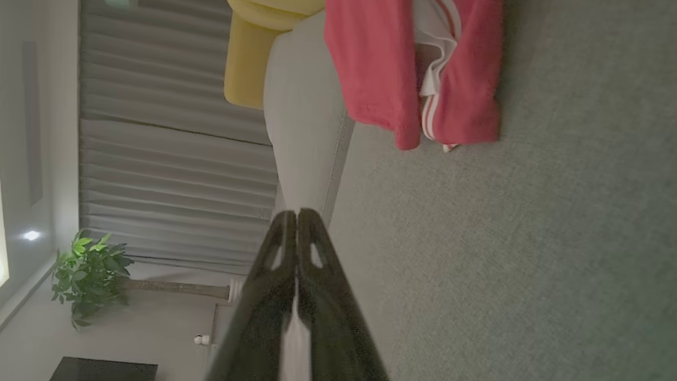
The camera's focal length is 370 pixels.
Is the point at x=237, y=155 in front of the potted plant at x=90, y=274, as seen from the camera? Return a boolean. False
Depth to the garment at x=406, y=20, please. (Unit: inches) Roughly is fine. Maybe 8 inches.
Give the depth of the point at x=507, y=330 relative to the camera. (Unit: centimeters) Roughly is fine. 17 centimeters or so.
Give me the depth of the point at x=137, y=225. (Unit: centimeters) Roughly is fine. Looks like 392 centimeters.
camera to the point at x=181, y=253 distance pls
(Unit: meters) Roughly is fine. Close to 4.15 meters.
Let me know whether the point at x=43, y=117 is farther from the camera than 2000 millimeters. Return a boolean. True
